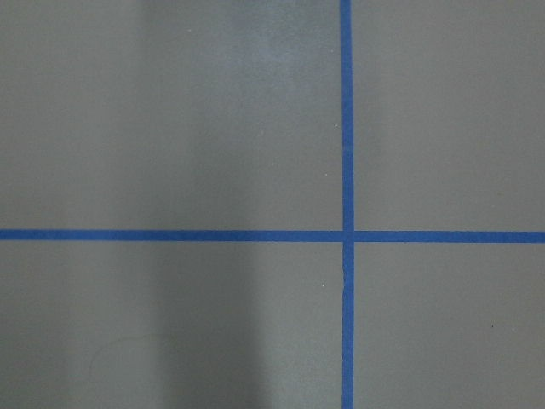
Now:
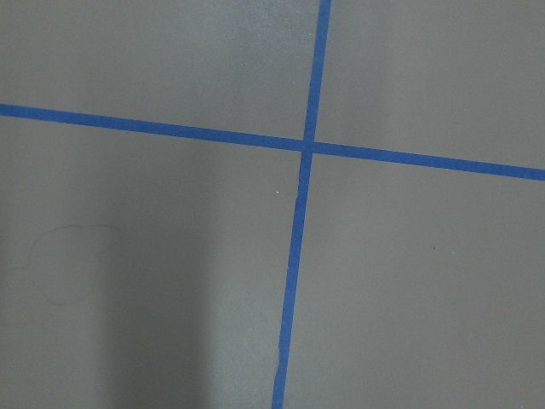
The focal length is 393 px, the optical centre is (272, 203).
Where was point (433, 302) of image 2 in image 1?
[495, 383]
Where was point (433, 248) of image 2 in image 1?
[494, 325]
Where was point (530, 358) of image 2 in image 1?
out of view
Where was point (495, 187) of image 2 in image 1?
out of view
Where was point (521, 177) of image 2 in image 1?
out of view
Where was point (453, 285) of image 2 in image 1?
[516, 365]
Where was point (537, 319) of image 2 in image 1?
out of view
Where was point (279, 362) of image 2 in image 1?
out of view
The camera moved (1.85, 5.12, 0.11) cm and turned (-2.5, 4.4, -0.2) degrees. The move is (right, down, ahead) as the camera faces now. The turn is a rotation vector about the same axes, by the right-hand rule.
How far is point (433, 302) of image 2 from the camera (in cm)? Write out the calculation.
Match in image 1: (495, 383)
Lens distortion: small
Without the rotation = (495, 383) rotated by (2.5, -4.4, 0.2) degrees = (453, 357)
Parallax in y = 357 - 302 = 55 px
Pixels from centre = 357 - 203 = 154 px
Depth = (focal length × move down - pixels from centre × move ahead) / parallax = (393 × 5.12 - 154 × 0.11) / 55 = (2012.16 - 16.94) / 55 = 1995.22 / 55 = 36.3 cm
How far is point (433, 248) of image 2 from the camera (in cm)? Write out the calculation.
Match in image 1: (494, 325)
Lens distortion: small
Without the rotation = (494, 325) rotated by (2.5, -4.4, 0.2) degrees = (453, 303)
Parallax in y = 303 - 248 = 55 px
Pixels from centre = 303 - 203 = 100 px
Depth = (focal length × move down - pixels from centre × move ahead) / parallax = (393 × 5.12 - 100 × 0.11) / 55 = (2012.16 - 11) / 55 = 2001.16 / 55 = 36.4 cm
